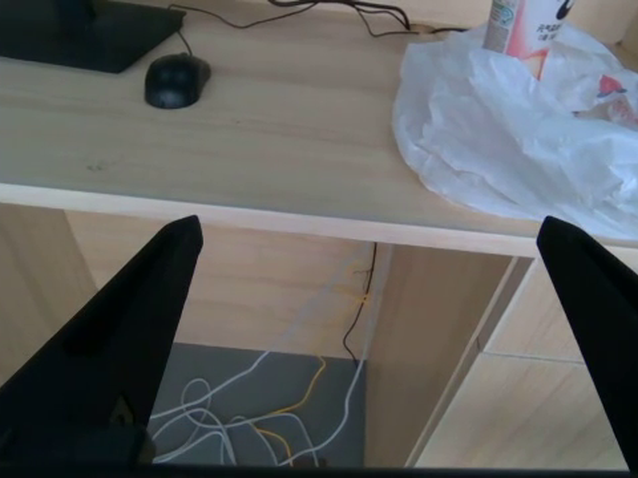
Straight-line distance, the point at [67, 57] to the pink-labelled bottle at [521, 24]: 43.7 centimetres.
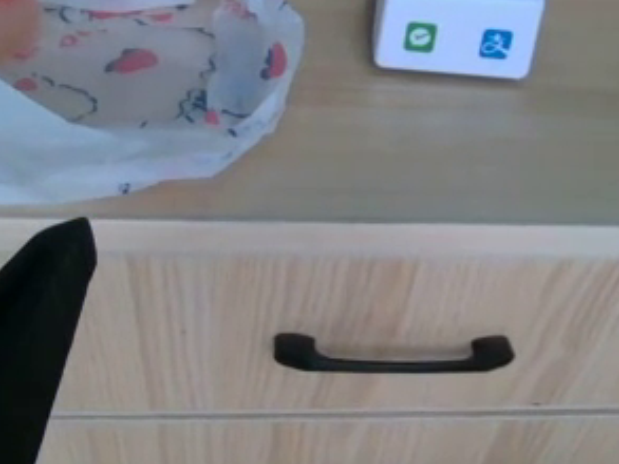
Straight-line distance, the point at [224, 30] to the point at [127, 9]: 7.5 centimetres.
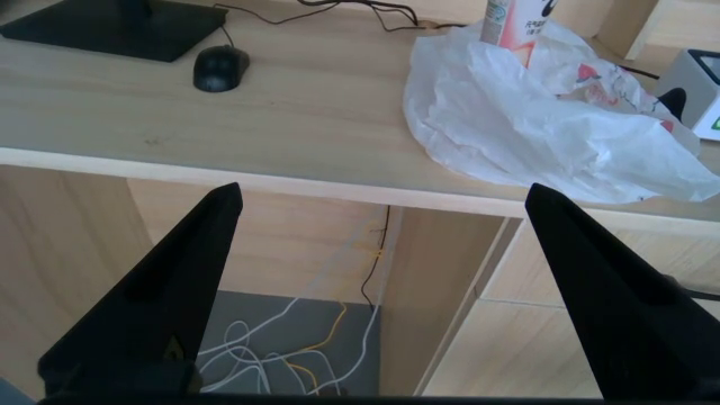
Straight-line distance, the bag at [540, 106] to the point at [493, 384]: 47.1 centimetres.
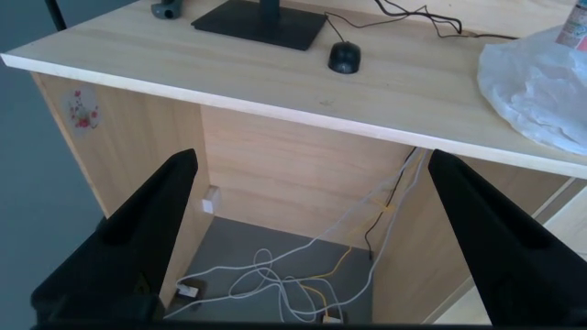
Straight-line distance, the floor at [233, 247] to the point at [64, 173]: 81.4 centimetres.
